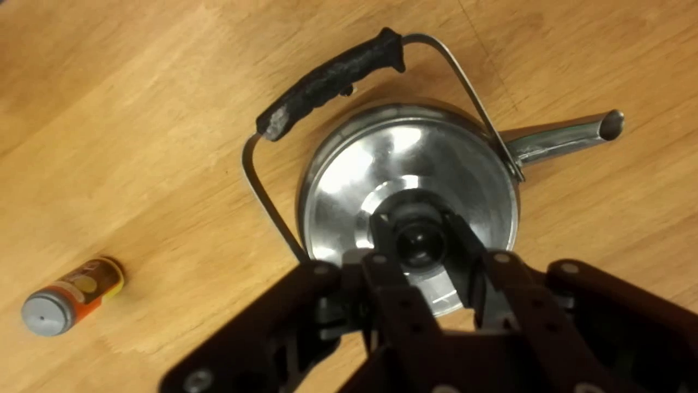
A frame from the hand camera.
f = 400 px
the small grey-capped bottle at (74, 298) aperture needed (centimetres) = 3
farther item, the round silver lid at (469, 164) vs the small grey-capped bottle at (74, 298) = small grey-capped bottle
